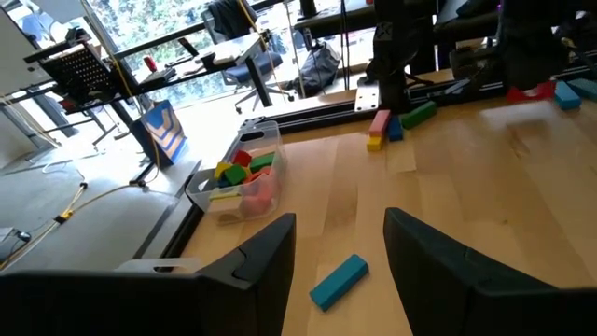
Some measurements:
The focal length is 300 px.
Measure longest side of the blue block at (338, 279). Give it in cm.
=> About 7.8 centimeters.
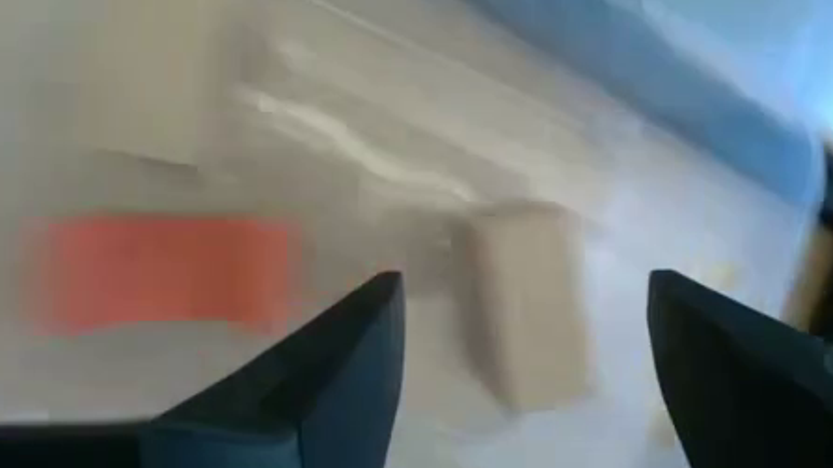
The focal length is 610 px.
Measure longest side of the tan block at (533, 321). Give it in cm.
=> About 6.4 centimeters.
